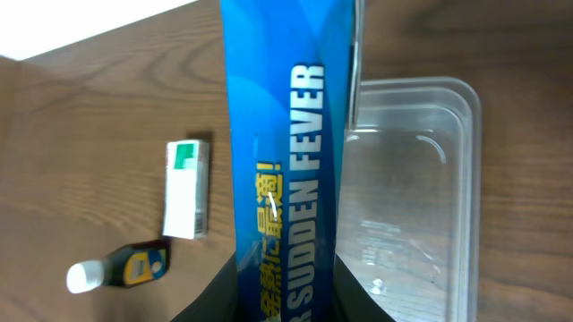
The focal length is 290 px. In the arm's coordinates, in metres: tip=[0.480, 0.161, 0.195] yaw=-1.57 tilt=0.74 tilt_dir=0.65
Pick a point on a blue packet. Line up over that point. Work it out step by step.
Blue packet: at (275, 138)
Spot straight below the gripper: (390, 224)
Error right in the image ≈ 0.020 m (as if seen from straight overhead; perspective puts the point's pixel left of the landing spot)
Error up in the image ≈ 0.033 m
Image right, in the arm's axes = (cos(yaw), sin(yaw)) = (cos(-1.57), sin(-1.57)) = (0.001, -1.000)
Image up, in the arm's axes = (-sin(yaw), cos(yaw)) = (1.000, 0.001)
Move = error right × image right + error up × image up = 0.020 × (0.001, -1.000) + 0.033 × (1.000, 0.001) = (0.033, -0.020) m
Target = tip + move = (0.480, 0.161) + (0.033, -0.020) = (0.513, 0.141) m
Length of the move = √(0.033² + (-0.020)²) = 0.039 m
Already lined up (within 0.02 m)? 0.039 ≥ 0.02, so no
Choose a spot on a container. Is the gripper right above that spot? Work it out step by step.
Container: at (408, 233)
Spot straight below the gripper: (390, 224)
Error right in the image ≈ 0.015 m
Error up in the image ≈ -0.007 m
Image right, in the arm's axes = (cos(yaw), sin(yaw)) = (cos(-1.57), sin(-1.57)) = (0.001, -1.000)
Image up, in the arm's axes = (-sin(yaw), cos(yaw)) = (1.000, 0.001)
Move = error right × image right + error up × image up = 0.015 × (0.001, -1.000) + (-0.007) × (1.000, 0.001) = (-0.007, -0.015) m
Target = tip + move = (0.480, 0.161) + (-0.007, -0.015) = (0.473, 0.146) m
Length of the move = √((-0.007)² + (-0.015)²) = 0.017 m
Lined up (within 0.02 m)? 0.017 < 0.02, so yes
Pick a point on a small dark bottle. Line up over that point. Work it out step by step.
Small dark bottle: at (136, 264)
Spot straight below the gripper: (390, 224)
Error right in the image ≈ -0.286 m
Error up in the image ≈ -0.056 m
Image right, in the arm's axes = (cos(yaw), sin(yaw)) = (cos(-1.57), sin(-1.57)) = (0.001, -1.000)
Image up, in the arm's axes = (-sin(yaw), cos(yaw)) = (1.000, 0.001)
Move = error right × image right + error up × image up = -0.286 × (0.001, -1.000) + (-0.056) × (1.000, 0.001) = (-0.056, 0.286) m
Target = tip + move = (0.480, 0.161) + (-0.056, 0.286) = (0.424, 0.447) m
Length of the move = √((-0.056)² + 0.286²) = 0.291 m
Already lined up (within 0.02 m)? 0.291 ≥ 0.02, so no
